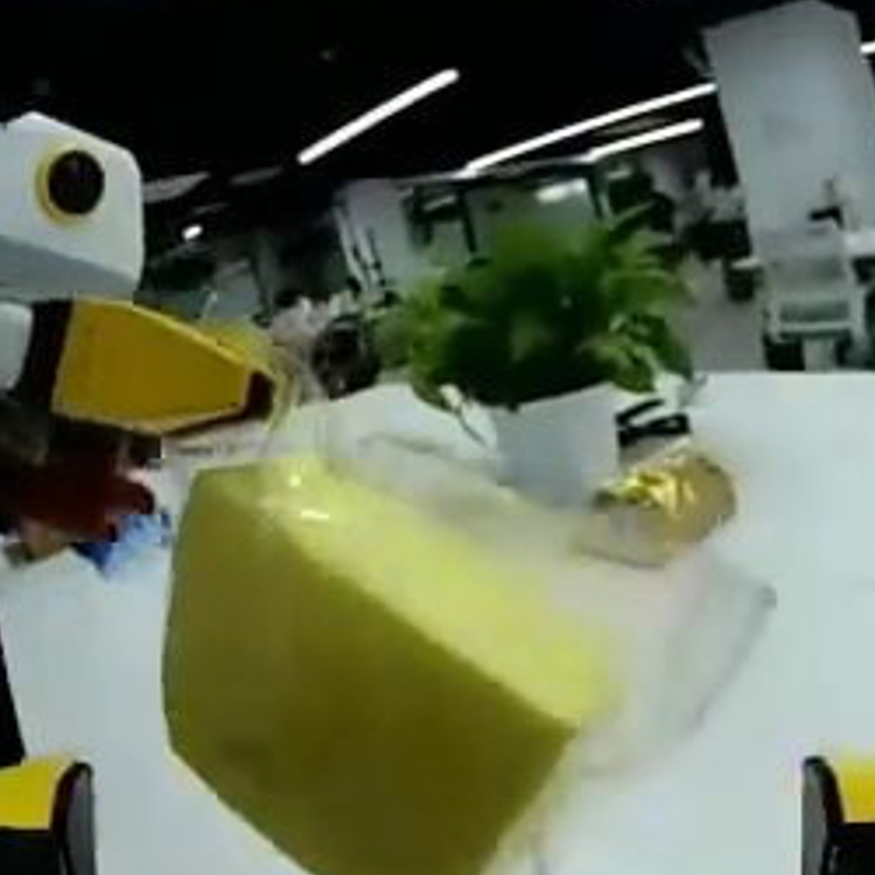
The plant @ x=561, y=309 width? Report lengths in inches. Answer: Around 7 inches.
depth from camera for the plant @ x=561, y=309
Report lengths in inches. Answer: Around 30 inches.
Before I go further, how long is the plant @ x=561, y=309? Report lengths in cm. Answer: Around 34 centimeters.
